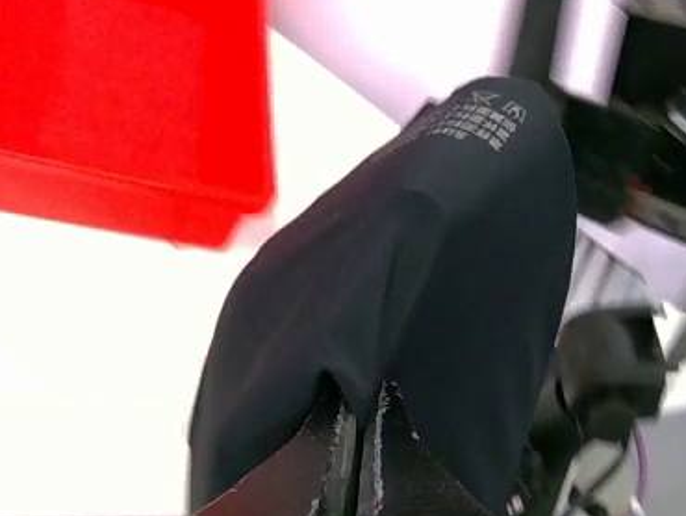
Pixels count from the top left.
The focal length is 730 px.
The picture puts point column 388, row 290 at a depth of 136 mm.
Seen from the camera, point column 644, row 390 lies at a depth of 483 mm.
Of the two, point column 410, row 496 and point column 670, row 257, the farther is point column 670, row 257.
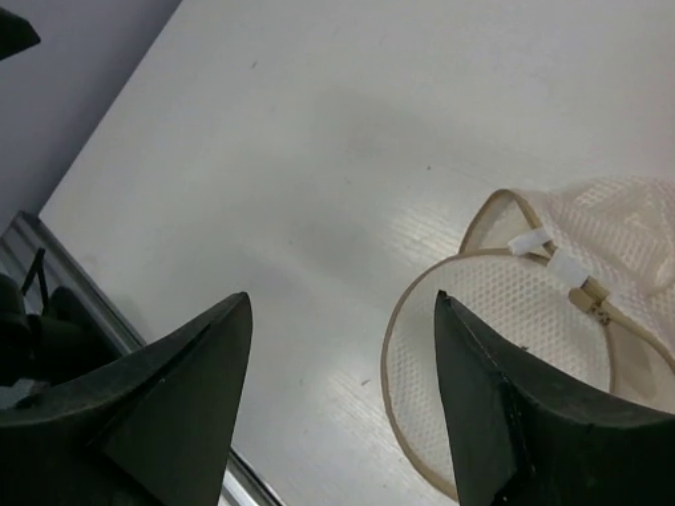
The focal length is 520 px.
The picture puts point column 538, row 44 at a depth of 415 mm.
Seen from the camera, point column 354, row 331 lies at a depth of 415 mm.
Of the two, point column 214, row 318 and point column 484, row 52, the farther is point column 484, row 52.
